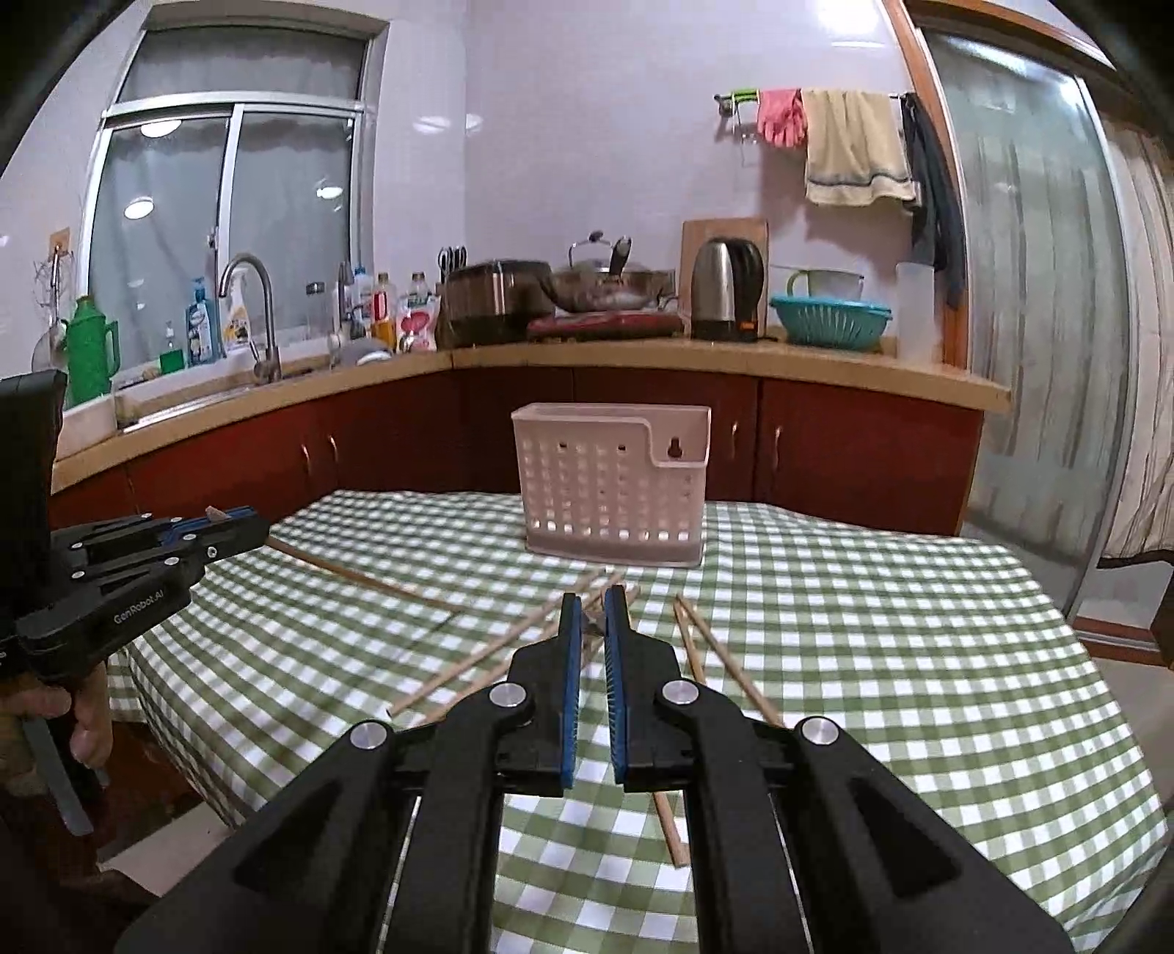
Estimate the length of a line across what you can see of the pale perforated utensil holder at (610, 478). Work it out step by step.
Actual size ~ 18.0 cm
Edge pixels: (519, 481), (705, 487)
Size in pixels = sqrt((705 - 519)**2 + (487 - 481)**2) = 186 px
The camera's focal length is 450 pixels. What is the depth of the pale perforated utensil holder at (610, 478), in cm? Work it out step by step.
Depth = focal length * actual size / size in pixels = 450 * 18.0 / 186 = 43.5 cm
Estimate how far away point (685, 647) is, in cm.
31.7
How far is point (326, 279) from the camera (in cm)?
123.6
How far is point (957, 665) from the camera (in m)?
0.24
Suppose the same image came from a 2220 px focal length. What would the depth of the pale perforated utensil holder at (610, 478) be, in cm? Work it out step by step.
Depth = focal length * actual size / size in pixels = 2220 * 18.0 / 186 = 214.8 cm
